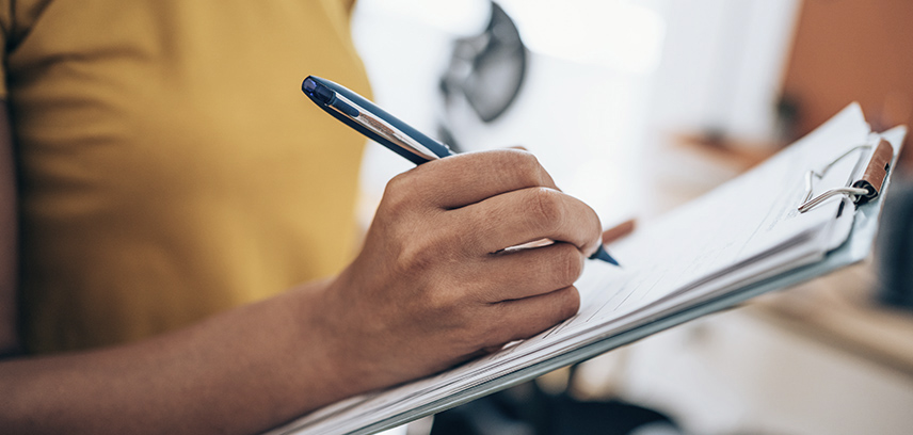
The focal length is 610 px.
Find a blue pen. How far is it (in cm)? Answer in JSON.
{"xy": [384, 127], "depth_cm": 22.6}
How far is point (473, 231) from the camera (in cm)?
21.4
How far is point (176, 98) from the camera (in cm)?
31.6
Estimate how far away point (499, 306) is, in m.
0.227
